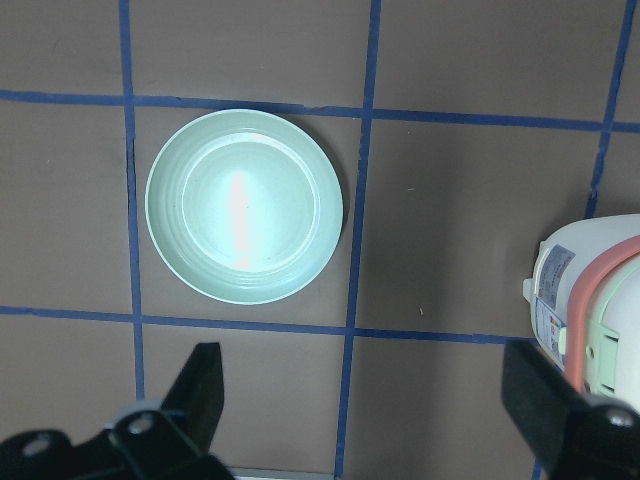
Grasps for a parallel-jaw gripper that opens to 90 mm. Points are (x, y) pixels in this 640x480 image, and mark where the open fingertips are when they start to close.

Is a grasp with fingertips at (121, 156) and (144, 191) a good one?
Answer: No

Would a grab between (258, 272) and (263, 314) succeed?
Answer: Yes

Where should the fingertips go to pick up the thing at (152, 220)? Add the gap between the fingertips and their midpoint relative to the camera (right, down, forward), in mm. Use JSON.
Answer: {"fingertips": [[185, 115], [207, 151]], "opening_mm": 42, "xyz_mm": [-132, -109, 477]}

